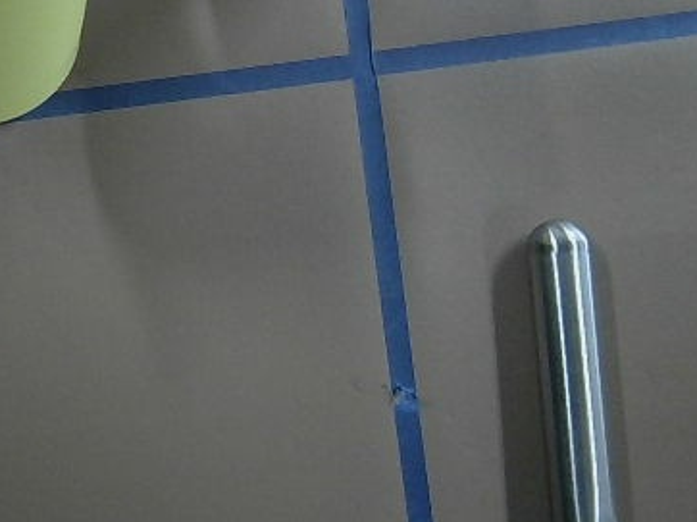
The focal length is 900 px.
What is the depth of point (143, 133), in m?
0.356
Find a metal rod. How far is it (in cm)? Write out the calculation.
Position in the image: (576, 407)
Endpoints: (551, 451), (607, 446)
Apparent span = sqrt((607 - 551)**2 + (451 - 446)**2) = 56 px
Real span ~ 2.0 cm
Distance = focal length * real span / apparent span = 900 * 2.0 / 56 = 32.1 cm
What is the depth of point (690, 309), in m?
0.358
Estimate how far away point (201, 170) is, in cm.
35.7
